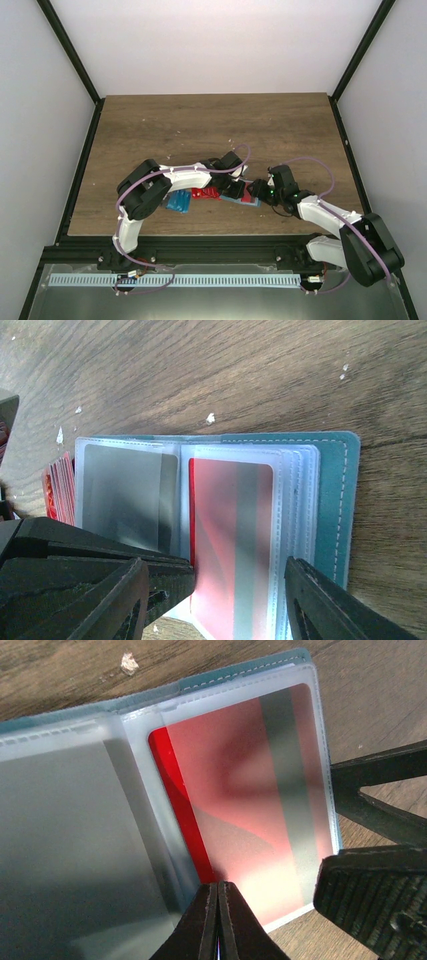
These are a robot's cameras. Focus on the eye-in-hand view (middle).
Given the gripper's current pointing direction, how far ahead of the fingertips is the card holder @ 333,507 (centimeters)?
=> ~1.0 centimeters
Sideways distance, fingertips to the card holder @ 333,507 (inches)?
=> 1.7 inches right
